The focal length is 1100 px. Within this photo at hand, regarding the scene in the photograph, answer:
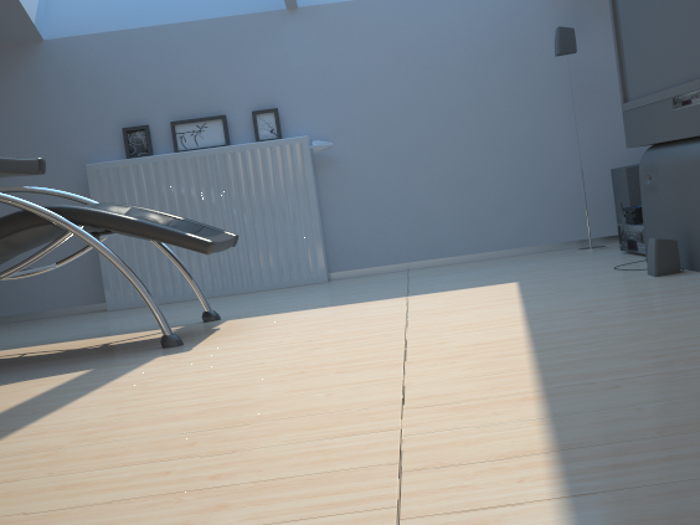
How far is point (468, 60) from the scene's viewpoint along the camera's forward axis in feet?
19.7

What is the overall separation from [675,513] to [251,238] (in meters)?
4.79

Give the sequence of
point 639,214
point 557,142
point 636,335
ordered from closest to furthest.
point 636,335 < point 639,214 < point 557,142

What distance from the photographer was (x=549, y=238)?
19.8 feet

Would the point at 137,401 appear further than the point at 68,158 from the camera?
No

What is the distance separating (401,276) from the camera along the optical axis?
5720 mm

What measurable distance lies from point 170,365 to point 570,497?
2.14 metres

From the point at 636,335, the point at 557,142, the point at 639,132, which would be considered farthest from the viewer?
the point at 557,142

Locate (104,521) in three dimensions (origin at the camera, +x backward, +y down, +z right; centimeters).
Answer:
(-169, 39, -37)

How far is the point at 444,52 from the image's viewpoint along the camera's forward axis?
600 centimetres

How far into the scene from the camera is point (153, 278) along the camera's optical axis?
6.04 meters

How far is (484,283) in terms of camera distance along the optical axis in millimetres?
4667

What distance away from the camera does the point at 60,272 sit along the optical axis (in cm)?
620

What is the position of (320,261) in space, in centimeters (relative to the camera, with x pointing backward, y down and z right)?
(-598, -1, -15)

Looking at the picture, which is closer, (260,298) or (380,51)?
(260,298)

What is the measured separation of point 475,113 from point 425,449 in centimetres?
436

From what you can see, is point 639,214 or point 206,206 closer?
point 639,214

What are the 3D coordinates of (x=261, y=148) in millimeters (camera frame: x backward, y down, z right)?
(-5962, -614, -473)

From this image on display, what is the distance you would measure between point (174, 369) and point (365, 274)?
2.86 metres

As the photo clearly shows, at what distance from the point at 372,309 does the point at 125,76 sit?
2.57m

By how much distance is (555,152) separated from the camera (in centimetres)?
600

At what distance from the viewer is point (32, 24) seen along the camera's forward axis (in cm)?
599

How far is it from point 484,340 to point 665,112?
1.69 m
